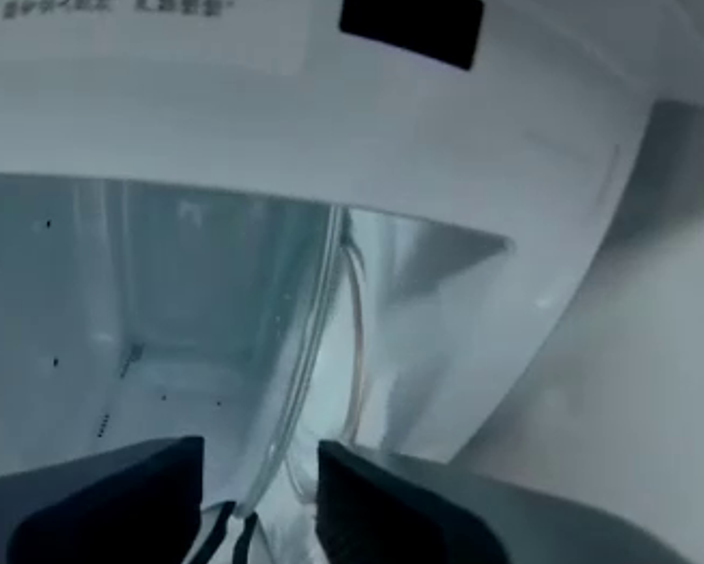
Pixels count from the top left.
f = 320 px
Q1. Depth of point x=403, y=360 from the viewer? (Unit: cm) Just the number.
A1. 13.5

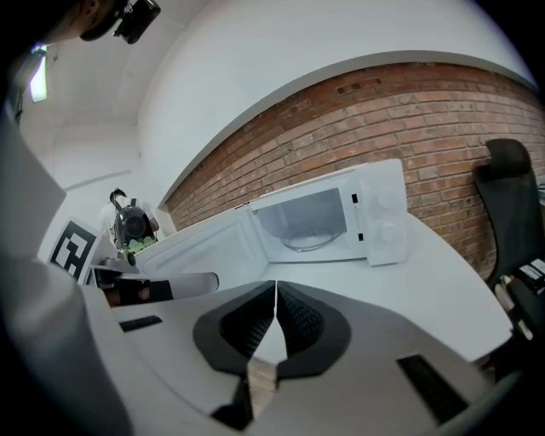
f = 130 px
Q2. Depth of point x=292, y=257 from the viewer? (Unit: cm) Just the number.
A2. 43.6

